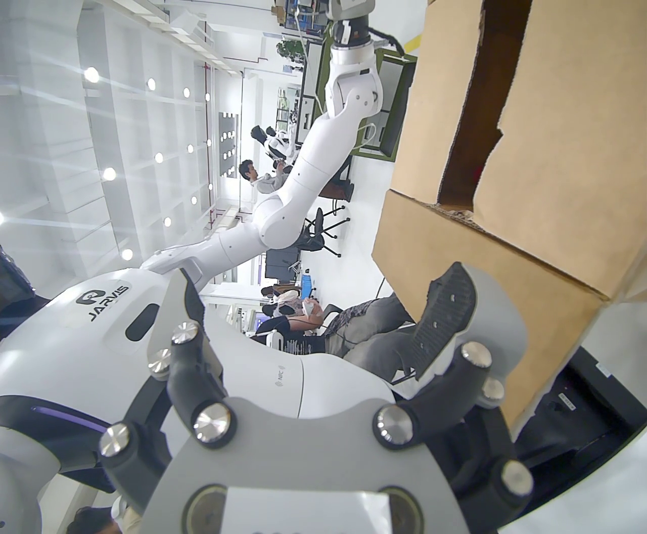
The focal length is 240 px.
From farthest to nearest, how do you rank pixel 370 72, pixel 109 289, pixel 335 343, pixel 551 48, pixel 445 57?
pixel 335 343
pixel 370 72
pixel 109 289
pixel 445 57
pixel 551 48

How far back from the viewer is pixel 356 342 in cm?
107.5

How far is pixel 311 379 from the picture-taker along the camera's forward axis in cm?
41.4

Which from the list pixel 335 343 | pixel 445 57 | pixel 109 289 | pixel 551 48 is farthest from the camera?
pixel 335 343

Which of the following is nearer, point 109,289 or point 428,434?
point 428,434

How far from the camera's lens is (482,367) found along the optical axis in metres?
0.063

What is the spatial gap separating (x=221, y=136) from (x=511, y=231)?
297.86 inches

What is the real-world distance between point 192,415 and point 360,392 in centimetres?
42.8

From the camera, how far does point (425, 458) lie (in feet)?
0.173

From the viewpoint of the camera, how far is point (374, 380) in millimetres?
470

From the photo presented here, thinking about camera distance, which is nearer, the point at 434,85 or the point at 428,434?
the point at 428,434

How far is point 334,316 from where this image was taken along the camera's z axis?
136.2 centimetres

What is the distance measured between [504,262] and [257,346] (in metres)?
0.408

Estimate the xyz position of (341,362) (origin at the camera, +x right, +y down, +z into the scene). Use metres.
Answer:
(0.056, 0.204, 0.478)

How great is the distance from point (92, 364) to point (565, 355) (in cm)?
43.8

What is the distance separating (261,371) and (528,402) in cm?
35.2

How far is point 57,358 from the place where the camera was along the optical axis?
10.33 inches

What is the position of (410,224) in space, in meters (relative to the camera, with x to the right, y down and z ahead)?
(0.123, -0.046, 0.305)

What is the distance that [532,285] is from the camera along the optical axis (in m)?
0.144

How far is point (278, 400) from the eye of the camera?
1.204ft

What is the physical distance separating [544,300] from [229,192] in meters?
7.670

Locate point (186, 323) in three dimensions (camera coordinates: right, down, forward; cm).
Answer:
(-4.7, 2.4, 8.9)

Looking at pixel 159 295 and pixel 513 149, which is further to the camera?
pixel 159 295
